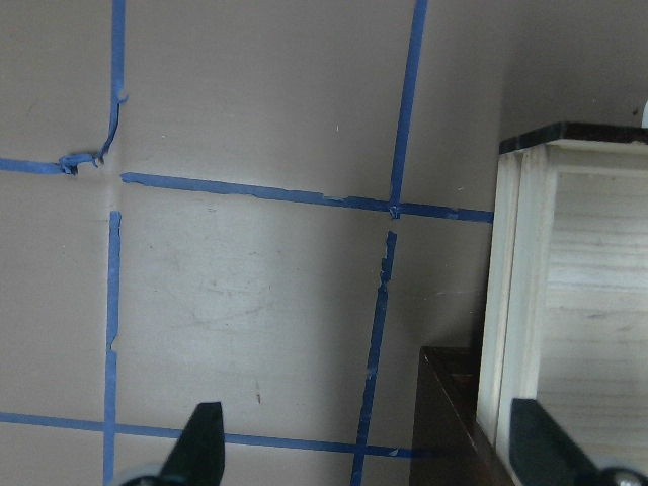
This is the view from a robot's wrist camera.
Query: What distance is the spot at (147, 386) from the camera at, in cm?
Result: around 43.7 centimeters
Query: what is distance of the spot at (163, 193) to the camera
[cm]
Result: around 40.4 centimeters
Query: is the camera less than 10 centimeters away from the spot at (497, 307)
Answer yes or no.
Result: no
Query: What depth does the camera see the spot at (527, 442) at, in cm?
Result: around 13.2 centimeters
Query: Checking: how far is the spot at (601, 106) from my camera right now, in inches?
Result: around 15.7 inches
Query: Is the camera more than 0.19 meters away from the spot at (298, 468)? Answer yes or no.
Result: yes
